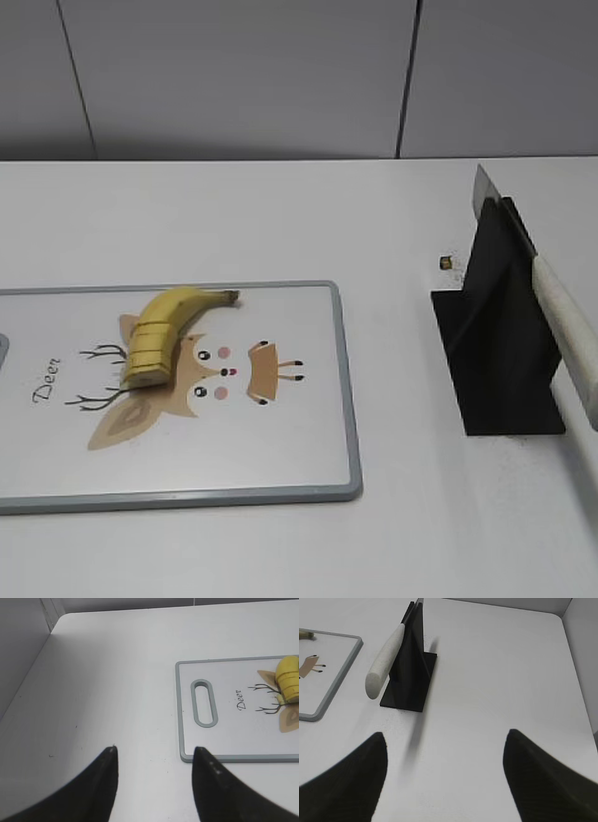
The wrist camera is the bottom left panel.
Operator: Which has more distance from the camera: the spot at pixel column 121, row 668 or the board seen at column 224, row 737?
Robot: the spot at pixel column 121, row 668
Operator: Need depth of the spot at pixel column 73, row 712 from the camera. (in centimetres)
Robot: 42.8 centimetres
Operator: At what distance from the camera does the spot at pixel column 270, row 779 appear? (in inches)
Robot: 12.6 inches
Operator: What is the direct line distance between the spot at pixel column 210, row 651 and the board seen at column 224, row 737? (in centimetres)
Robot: 21.8 centimetres
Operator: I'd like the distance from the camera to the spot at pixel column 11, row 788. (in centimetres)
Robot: 34.6 centimetres
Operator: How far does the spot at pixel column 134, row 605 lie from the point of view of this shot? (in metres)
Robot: 0.671 metres
